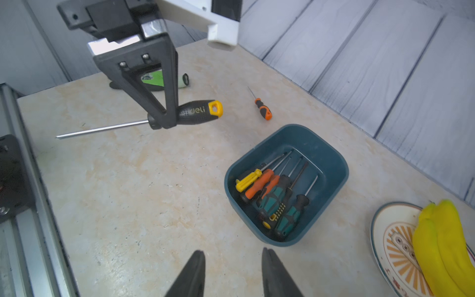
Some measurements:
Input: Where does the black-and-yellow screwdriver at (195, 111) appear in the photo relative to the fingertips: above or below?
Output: Above
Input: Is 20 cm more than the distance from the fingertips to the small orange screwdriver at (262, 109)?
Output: No
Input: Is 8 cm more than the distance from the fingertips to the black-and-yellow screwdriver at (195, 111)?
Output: No
